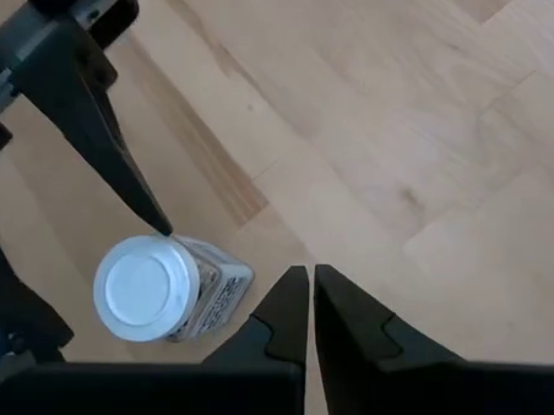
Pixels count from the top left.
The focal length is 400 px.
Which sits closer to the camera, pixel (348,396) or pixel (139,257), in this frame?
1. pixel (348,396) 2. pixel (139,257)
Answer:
1
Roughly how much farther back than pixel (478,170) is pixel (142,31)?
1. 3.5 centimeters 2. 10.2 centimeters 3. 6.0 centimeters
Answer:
3
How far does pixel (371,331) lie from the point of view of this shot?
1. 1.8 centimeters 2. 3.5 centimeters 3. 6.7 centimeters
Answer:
3
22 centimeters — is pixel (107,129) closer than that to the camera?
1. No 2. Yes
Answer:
2
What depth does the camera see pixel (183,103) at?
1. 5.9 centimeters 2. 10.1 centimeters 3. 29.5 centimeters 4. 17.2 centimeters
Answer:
3
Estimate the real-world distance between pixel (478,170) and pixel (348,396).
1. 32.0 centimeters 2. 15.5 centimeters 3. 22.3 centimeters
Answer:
3
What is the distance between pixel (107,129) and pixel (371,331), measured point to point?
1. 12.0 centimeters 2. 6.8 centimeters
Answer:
1
